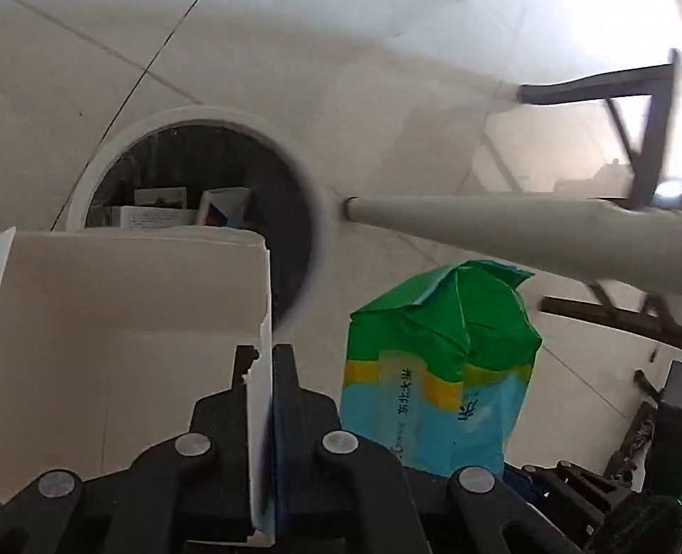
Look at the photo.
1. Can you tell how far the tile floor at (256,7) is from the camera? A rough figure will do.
Roughly 0.60 meters.
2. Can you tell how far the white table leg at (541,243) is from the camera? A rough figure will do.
Roughly 0.39 meters.
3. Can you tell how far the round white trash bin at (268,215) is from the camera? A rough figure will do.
Roughly 0.51 meters.
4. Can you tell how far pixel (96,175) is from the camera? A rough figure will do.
Roughly 0.32 meters.
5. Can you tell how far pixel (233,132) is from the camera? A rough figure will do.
Roughly 0.38 meters.
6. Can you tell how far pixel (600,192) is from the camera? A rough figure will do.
Roughly 1.12 meters.
